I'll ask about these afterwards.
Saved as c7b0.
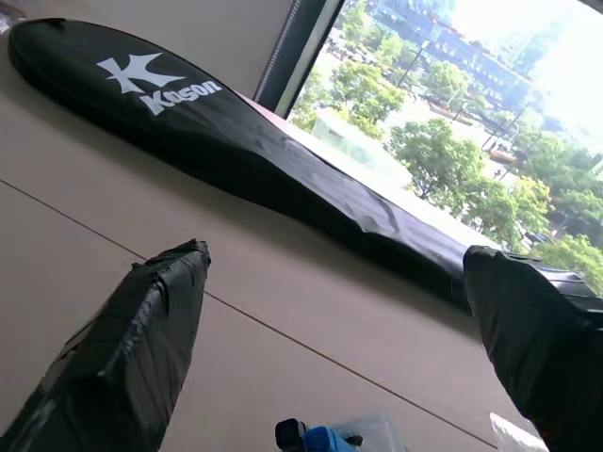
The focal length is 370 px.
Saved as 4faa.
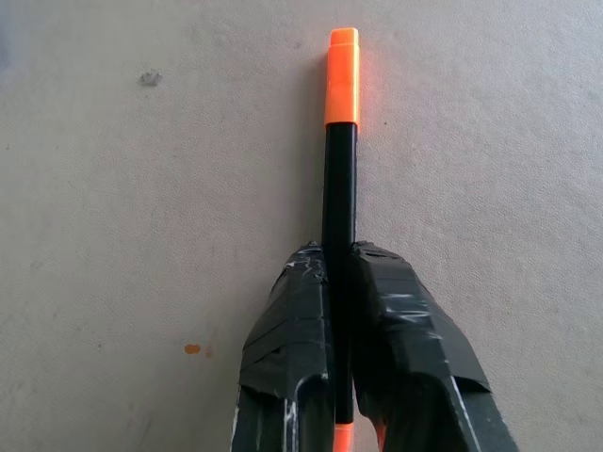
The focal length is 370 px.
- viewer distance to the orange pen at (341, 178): 0.10 m
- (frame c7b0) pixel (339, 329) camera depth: 0.31 m
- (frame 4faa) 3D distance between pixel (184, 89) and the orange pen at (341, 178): 0.07 m
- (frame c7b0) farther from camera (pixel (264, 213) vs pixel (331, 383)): Pixel (264, 213)
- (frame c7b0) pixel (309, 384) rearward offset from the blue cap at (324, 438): 0.11 m
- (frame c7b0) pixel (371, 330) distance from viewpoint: 0.32 m
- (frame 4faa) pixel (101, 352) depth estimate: 0.11 m
